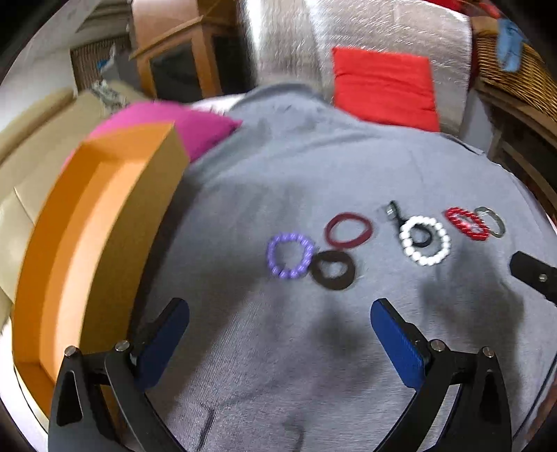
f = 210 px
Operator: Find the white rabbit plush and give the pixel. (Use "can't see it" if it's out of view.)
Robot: can't see it
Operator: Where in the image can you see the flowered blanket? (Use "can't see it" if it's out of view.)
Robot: can't see it
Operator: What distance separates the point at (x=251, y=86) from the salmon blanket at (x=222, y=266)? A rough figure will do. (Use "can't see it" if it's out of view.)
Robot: can't see it
Operator: Which is farther from the spot the photo was taken from, the pink cushion or the point at (x=404, y=375)? (Use "can't see it" if it's out of view.)
Robot: the pink cushion
Operator: Is the grey cloth at (x=313, y=167) nearer the camera than the point at (x=275, y=267), or is it the reverse? (Use "can't see it" if it's out of view.)
Robot: the point at (x=275, y=267)
